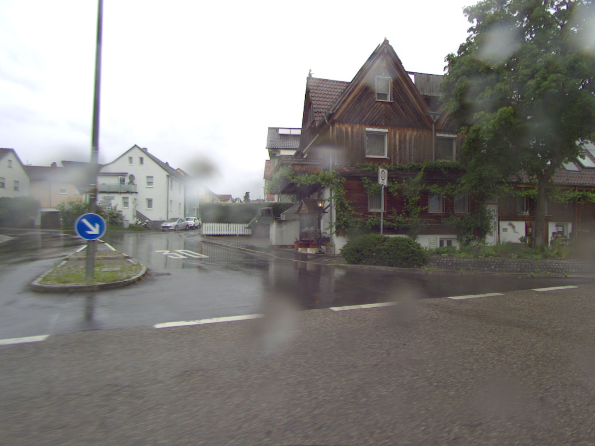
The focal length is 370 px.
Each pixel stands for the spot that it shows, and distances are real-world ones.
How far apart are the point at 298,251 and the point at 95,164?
3928 centimetres

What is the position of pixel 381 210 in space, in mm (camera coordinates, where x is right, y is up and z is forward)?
(4042, 560, 17311)

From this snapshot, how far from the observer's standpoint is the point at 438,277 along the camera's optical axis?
12137 mm

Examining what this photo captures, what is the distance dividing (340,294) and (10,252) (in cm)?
4485

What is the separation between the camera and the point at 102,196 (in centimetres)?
4145

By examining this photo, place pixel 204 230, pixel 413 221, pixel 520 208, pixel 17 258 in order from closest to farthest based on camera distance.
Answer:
pixel 413 221
pixel 520 208
pixel 204 230
pixel 17 258

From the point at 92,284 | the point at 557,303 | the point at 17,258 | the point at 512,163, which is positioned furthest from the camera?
the point at 17,258

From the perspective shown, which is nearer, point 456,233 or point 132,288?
point 132,288

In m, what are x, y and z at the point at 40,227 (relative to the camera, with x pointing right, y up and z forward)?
(-32.19, -0.56, 47.68)

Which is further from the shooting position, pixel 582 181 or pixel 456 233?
pixel 582 181

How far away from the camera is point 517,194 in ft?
60.1

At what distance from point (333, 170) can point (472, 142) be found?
5.96 meters

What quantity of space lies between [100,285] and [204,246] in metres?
20.5

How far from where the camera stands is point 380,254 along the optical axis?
12733 mm

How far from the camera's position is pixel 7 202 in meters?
43.7

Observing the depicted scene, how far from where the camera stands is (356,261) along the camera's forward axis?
1334 cm

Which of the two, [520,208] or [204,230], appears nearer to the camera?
[520,208]

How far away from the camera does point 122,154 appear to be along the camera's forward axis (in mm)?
46708

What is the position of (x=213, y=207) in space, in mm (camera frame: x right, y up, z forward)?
(-6366, 1140, 28151)

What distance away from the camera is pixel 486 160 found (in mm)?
13232

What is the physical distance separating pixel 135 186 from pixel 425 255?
140 feet

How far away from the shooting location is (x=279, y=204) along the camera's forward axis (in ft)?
95.5

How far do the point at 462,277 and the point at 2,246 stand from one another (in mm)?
50400
